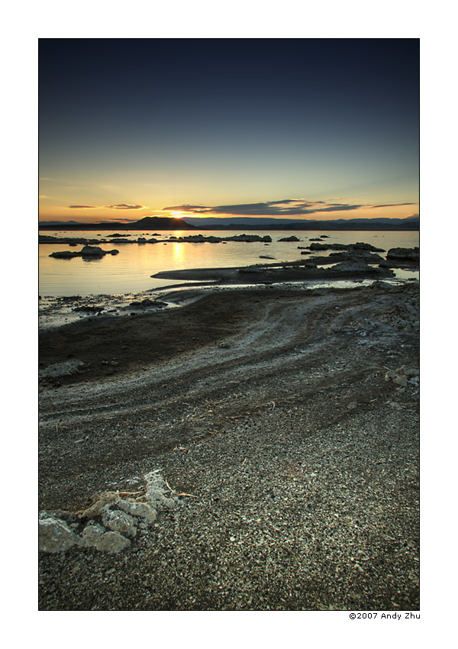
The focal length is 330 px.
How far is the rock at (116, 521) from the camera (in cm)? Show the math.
Opposite edges: (101, 513), (136, 530)
Actual size ~ 31.4 cm
Apparent size = sqrt((136 - 101)**2 + (530 - 513)**2) = 39 px
Distance = focal length * actual size / apparent size = 330 * 31.4 / 39 = 265.7 cm
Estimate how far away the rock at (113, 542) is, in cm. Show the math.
Opposite edges: (96, 542), (130, 542)
Actual size ~ 25.6 cm
Apparent size = 130 - 96 = 34 px
Distance = focal length * actual size / apparent size = 330 * 25.6 / 34 = 248.5 cm
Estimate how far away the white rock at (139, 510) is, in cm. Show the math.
Opposite edges: (120, 500), (155, 519)
Actual size ~ 35.0 cm
Apparent size = sqrt((155 - 120)**2 + (519 - 500)**2) = 40 px
Distance = focal length * actual size / apparent size = 330 * 35.0 / 40 = 288.8 cm
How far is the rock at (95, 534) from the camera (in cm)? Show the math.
Opposite edges: (81, 532), (104, 532)
Actual size ~ 17.8 cm
Apparent size = 104 - 81 = 23 px
Distance = focal length * actual size / apparent size = 330 * 17.8 / 23 = 255.4 cm
